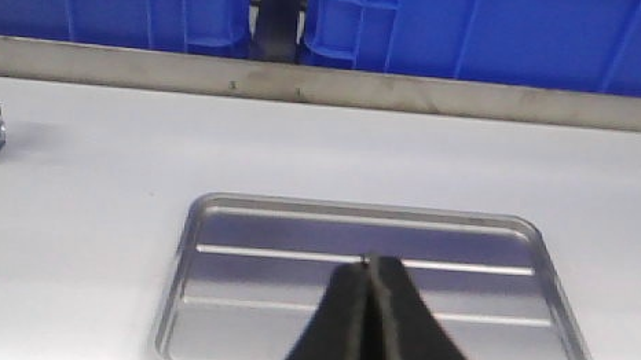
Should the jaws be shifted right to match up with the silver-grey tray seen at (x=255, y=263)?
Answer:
No.
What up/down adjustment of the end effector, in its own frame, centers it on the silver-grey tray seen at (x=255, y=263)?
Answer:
Down: 15.4 centimetres.
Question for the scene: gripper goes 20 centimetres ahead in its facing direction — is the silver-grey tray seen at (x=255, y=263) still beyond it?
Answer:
Yes.
